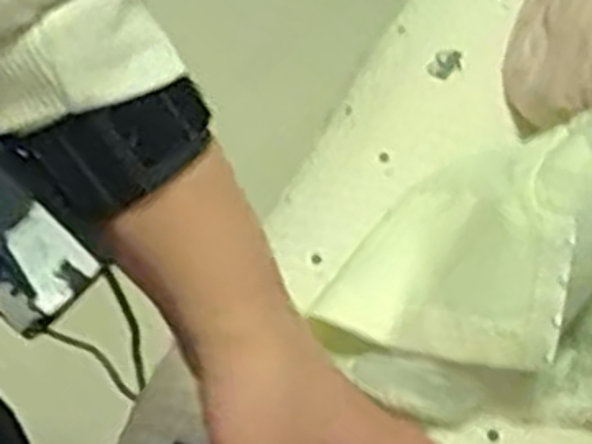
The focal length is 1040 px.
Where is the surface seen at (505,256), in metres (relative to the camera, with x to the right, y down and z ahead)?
(0.096, 0.016, 0.473)

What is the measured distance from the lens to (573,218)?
458 mm

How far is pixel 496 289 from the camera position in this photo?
47.3 centimetres

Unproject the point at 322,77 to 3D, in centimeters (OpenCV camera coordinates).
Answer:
(4.7, -26.1, 187.4)

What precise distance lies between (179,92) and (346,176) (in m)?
0.266

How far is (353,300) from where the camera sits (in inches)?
20.87

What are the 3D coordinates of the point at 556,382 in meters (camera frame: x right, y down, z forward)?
(0.127, 0.078, 0.504)

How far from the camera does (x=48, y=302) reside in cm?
33.0

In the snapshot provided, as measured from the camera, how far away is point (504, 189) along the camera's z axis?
0.490m

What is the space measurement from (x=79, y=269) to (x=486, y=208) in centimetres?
22.3

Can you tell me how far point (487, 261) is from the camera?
1.572 feet

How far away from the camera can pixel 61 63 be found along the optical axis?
32.9 centimetres

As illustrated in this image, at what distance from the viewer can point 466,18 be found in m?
0.659

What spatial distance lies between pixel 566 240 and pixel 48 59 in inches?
9.57

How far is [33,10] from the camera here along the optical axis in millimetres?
323

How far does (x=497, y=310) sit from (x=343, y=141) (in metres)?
0.205

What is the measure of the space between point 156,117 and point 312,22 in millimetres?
1554
